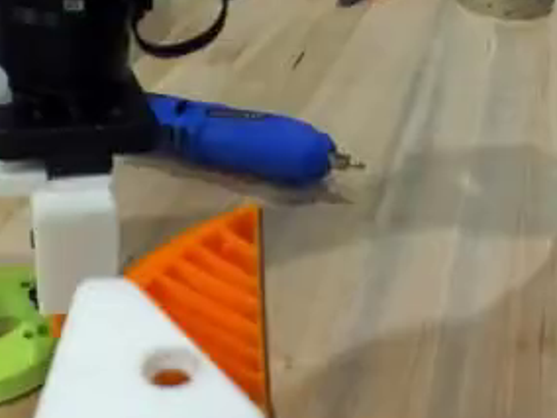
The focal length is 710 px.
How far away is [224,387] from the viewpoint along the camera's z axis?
130 mm

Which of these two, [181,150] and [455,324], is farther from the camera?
[181,150]

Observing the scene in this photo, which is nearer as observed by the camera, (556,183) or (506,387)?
(506,387)

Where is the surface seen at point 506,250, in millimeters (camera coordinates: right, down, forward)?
(145, 26, 458)

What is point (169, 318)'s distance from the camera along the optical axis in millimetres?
149

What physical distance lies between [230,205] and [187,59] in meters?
0.250

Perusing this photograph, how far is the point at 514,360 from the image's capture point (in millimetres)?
382

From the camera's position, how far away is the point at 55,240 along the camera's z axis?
30.5cm

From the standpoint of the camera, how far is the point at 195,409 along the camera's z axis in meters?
0.125

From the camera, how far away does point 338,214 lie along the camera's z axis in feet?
1.588

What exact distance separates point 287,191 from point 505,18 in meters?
0.425

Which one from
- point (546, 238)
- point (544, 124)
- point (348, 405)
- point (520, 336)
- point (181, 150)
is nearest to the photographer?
point (348, 405)

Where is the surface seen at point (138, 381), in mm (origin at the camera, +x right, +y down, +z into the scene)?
(-25, 31, 129)

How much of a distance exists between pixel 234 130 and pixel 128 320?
363 millimetres

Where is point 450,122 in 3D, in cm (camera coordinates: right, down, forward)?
(14.2, -7.2, 59.4)

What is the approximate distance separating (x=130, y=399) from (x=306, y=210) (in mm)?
366

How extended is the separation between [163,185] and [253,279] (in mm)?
354

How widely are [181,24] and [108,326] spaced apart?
66.3cm

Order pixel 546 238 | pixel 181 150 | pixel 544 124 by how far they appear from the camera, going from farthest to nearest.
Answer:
1. pixel 544 124
2. pixel 181 150
3. pixel 546 238

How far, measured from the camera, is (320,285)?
0.426 meters

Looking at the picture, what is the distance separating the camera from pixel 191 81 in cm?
64.8

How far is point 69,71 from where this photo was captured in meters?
0.271

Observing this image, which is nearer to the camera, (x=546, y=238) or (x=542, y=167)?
(x=546, y=238)
